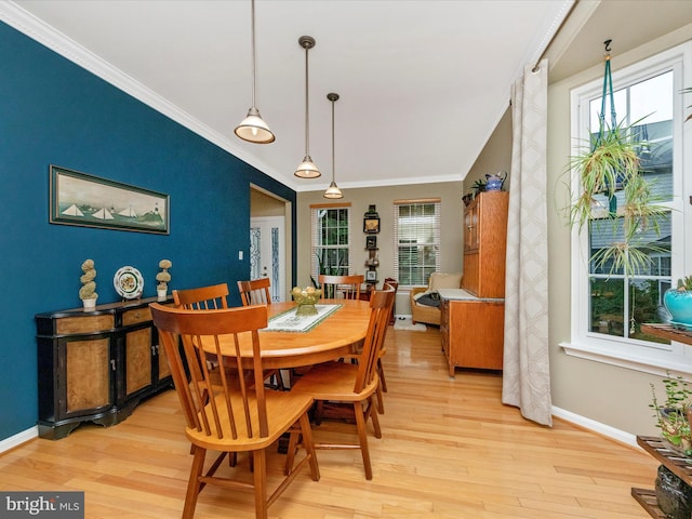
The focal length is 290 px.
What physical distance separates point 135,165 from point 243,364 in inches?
90.9

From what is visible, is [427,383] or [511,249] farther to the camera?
[427,383]

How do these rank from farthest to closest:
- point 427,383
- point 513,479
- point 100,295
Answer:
point 427,383, point 100,295, point 513,479

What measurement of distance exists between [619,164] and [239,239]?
3902 mm

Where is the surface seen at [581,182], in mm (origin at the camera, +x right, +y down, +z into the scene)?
(1591, -523, 1969)

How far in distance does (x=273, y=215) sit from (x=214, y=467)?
16.7 ft

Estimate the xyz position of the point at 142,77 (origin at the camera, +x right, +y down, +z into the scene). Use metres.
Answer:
(-1.72, -1.54, 2.46)

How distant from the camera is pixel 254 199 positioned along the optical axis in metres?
6.01

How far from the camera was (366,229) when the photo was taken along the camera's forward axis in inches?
224

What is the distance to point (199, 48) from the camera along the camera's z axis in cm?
212

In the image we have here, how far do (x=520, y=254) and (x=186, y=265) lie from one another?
10.3ft

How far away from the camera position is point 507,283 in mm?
2277

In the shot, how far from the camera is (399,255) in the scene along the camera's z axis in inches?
223

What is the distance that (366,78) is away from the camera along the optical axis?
246 centimetres

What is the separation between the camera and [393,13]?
1807 mm

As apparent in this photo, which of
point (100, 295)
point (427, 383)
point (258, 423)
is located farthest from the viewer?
point (427, 383)

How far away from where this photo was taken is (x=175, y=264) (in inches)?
117

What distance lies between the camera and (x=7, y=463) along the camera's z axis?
165 cm

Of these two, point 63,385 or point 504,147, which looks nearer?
point 63,385

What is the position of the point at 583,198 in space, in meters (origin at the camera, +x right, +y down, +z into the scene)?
(1.44, -0.37, 1.77)

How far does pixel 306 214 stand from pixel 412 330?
3.11 meters

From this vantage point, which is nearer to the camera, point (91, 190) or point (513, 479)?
point (513, 479)

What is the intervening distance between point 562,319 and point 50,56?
158 inches
